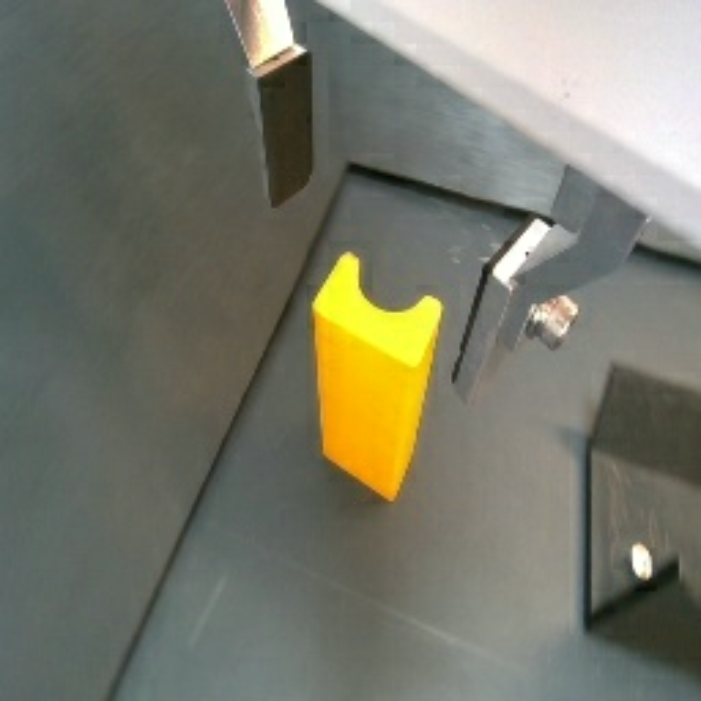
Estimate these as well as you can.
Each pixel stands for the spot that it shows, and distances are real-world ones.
Length of the straight line joining pixel x=288, y=381 and pixel x=529, y=190?

approximately 22.2 cm

Is pixel x=466, y=633 in front of pixel x=288, y=381, as seen from the camera? (yes/no)

yes

Which is at less depth: pixel x=524, y=639 or pixel x=395, y=395?

pixel x=395, y=395

At what distance from the camera does pixel x=529, y=190 appear?

approximately 33.9 cm

Estimate, in the real 3D scene, the distance from pixel x=395, y=395 to pixel x=135, y=412.

approximately 13.5 cm

